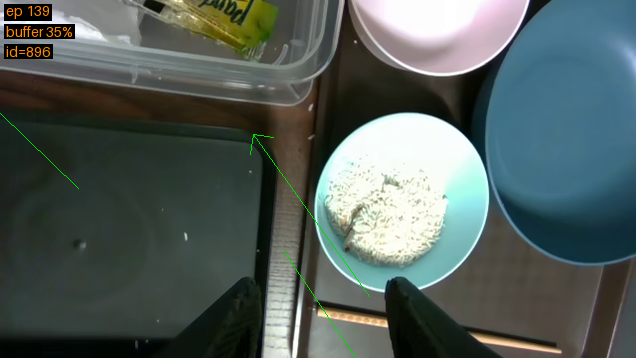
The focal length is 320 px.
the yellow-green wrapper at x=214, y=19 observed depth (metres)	0.20
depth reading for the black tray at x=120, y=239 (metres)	0.23
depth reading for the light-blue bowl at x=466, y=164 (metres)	0.22
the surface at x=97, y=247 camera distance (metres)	0.23
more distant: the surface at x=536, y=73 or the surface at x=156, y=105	surface at x=536, y=73
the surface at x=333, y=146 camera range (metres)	0.25
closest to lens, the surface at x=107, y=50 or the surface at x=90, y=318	surface at x=107, y=50
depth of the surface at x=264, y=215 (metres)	0.25
